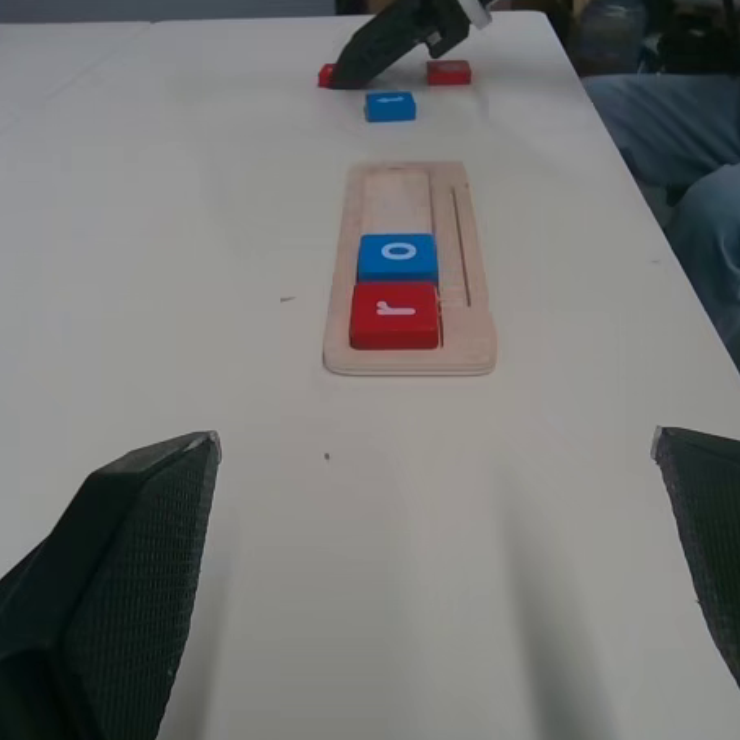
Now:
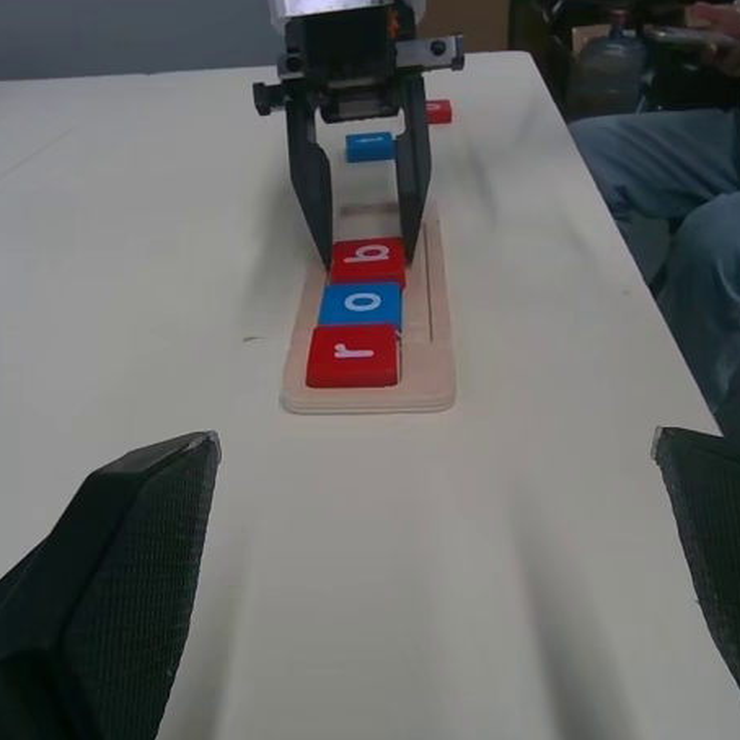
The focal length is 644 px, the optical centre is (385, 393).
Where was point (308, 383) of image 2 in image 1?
[351, 344]
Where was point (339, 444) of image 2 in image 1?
[385, 404]
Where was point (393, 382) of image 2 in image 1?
[434, 345]
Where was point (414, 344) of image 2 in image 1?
[452, 308]
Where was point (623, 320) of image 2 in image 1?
[653, 289]
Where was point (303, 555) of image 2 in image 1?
[360, 510]
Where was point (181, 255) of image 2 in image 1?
[208, 212]
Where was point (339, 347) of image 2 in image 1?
[381, 305]
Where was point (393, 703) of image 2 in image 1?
[457, 648]
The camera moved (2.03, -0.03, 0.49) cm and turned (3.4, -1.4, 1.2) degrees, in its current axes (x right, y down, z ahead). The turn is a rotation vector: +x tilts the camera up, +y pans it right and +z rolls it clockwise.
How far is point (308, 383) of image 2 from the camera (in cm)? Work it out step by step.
Match in image 1: (351, 344)
Lens distortion: small
With the camera's turn undone = (351, 344) rotated by (-3.4, 1.4, -1.2) degrees = (366, 383)
Shift in x = 366 - 308 = 58 px
Pixels from centre = 366 - 385 = -19 px
Depth = (focal length × move right - pixels from centre × move ahead) / shift = (644 × 2.03 - (-19) × 0.49) / 58 = (1307.32 - (-9.31)) / 58 = 1316.63 / 58 = 22.7 cm
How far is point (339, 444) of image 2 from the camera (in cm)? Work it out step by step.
Match in image 1: (385, 404)
Lens distortion: small
With the camera's turn undone = (385, 404) rotated by (-3.4, 1.4, -1.2) degrees = (401, 442)
Shift in x = 401 - 339 = 62 px
Pixels from centre = 401 - 385 = 16 px
Depth = (focal length × move right - pixels from centre × move ahead) / shift = (644 × 2.03 - 16 × 0.49) / 62 = (1307.32 - 7.84) / 62 = 1299.48 / 62 = 21.0 cm
